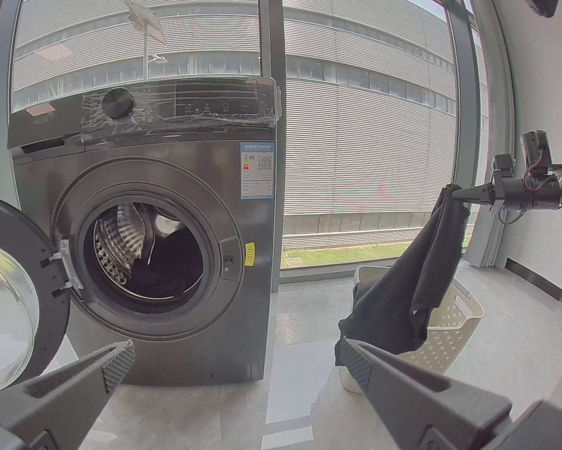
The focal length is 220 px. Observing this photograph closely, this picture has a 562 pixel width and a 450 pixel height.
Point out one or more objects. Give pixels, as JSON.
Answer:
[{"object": "drum", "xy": [152, 250]}]

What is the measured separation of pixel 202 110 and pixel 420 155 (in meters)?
1.45

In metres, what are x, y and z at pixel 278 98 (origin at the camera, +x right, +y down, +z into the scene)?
(0.003, -0.247, 0.405)

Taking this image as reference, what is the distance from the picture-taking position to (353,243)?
1.37 metres

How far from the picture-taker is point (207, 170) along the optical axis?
39.3 cm

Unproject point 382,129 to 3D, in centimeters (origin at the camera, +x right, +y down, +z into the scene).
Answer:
(59.0, -52.9, 118.3)

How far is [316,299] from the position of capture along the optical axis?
1.12 meters

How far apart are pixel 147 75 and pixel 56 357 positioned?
1265 millimetres

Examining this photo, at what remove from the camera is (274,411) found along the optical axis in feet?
1.76

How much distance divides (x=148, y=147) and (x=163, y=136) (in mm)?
35

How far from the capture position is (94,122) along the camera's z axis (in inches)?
11.44

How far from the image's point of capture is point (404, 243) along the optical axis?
1.52 metres

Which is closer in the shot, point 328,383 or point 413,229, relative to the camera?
point 328,383

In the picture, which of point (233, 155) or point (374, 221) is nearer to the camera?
point (233, 155)

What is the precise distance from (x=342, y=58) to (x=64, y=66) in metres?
1.41

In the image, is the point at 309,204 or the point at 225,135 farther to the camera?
the point at 309,204

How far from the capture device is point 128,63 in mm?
731

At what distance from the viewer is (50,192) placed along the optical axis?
298mm
